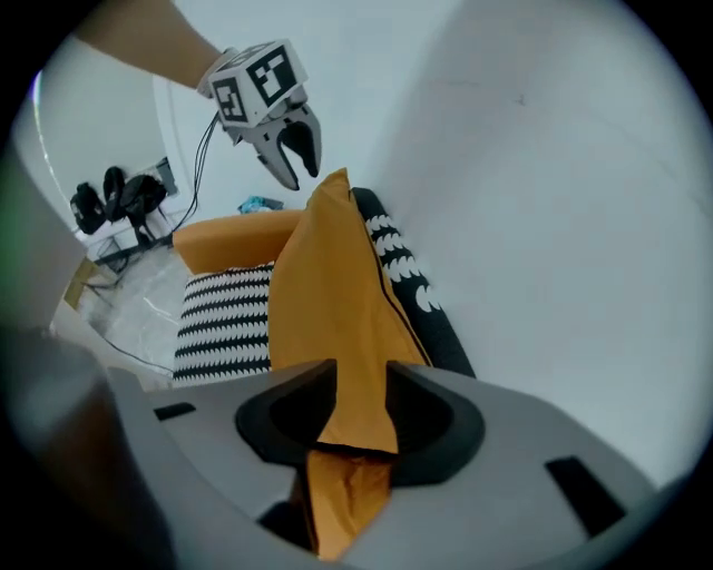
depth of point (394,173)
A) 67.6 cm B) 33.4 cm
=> B
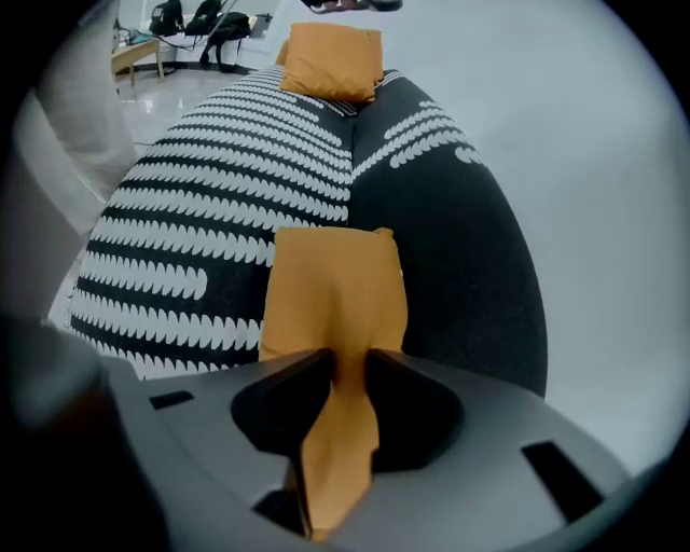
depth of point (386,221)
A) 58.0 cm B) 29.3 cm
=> B
